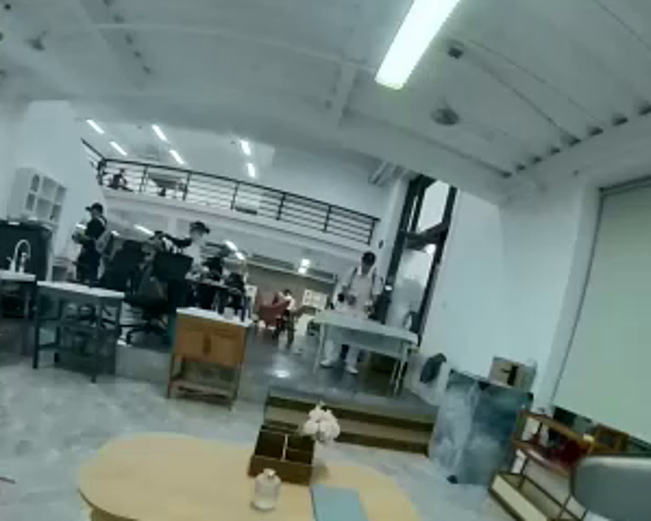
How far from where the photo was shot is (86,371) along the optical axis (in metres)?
2.511

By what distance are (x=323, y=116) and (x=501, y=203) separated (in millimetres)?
1877

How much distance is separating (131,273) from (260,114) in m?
2.060

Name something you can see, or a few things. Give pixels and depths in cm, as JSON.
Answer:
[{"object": "jar", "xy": [264, 489], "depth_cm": 67.3}]

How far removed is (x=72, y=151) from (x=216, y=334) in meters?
4.266

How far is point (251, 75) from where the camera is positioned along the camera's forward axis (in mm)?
2770

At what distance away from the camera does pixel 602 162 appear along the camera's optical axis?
197.7 cm

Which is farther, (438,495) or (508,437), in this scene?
(508,437)

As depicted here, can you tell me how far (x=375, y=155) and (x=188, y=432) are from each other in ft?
9.186

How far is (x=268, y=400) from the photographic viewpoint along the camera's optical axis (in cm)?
255.5

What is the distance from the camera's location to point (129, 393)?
2265 millimetres

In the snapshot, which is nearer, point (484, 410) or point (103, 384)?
point (484, 410)

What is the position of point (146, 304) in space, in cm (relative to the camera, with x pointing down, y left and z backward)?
(35.5, 180.2, -314.8)

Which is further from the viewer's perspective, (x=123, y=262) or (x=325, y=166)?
(x=325, y=166)

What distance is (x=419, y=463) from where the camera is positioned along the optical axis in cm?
202.8

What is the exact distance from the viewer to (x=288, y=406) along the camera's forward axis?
8.306 feet

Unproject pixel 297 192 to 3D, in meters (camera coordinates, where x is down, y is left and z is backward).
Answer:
(-1.229, 0.509, -6.189)

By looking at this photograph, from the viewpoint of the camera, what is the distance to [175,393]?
2491 mm
